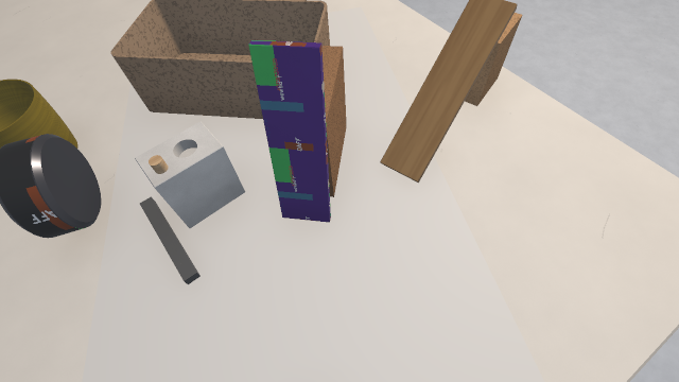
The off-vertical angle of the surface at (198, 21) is 0 degrees.
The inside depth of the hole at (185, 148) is 11 mm.
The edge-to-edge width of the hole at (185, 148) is 20 mm.
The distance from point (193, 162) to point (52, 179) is 112 mm.
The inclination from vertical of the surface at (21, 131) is 1 degree.
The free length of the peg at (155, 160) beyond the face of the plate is 11 mm.
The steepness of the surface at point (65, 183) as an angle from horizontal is 90 degrees.
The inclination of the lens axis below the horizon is 56 degrees.
